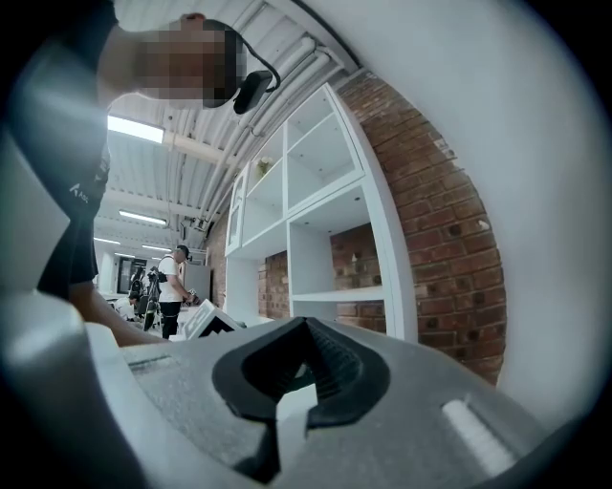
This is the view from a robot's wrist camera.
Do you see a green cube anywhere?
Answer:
No
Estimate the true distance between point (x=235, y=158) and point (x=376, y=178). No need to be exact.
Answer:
Roughly 1924 millimeters in a straight line.
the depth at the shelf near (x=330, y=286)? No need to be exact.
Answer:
Estimated at 566 millimeters.
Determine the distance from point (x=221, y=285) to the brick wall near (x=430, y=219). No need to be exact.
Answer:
Just about 2682 millimeters.
